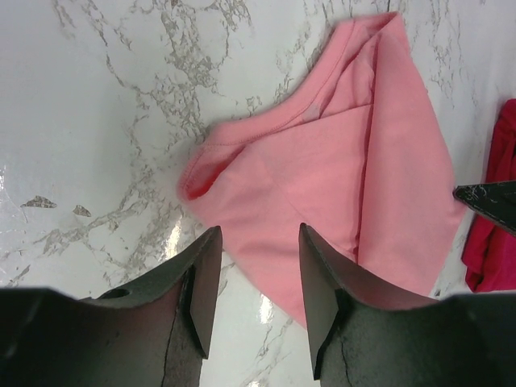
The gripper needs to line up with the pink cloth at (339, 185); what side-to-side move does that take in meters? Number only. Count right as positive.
+0.065
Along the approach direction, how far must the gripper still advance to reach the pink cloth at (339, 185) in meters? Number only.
0.091
